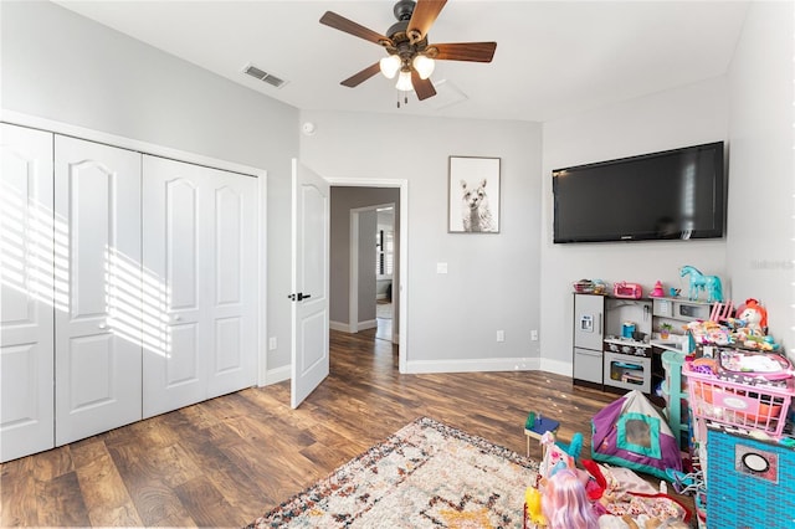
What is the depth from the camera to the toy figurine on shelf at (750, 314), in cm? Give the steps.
Edge pixels: (752, 298), (752, 330)
Real size across the view: about 15.0 cm
Apparent size = 330 - 298 = 32 px
Focal length: about 340 px
Depth = focal length * real size / apparent size = 340 * 15.0 / 32 = 159.4 cm
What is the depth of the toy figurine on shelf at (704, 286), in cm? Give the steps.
Edge pixels: (681, 277), (720, 278)
Real size across the view: about 30.6 cm
Apparent size = sqrt((720 - 681)^2 + (278 - 277)^2) = 39 px
Depth = focal length * real size / apparent size = 340 * 30.6 / 39 = 266.8 cm
